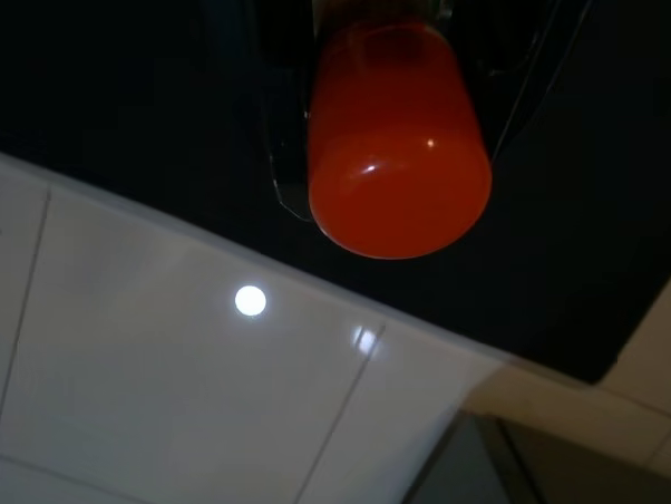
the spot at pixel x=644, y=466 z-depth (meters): 0.828
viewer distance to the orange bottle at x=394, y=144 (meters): 0.061
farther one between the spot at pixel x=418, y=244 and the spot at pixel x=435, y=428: spot at pixel x=435, y=428
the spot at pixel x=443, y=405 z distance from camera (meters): 0.750
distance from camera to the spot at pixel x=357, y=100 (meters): 0.065
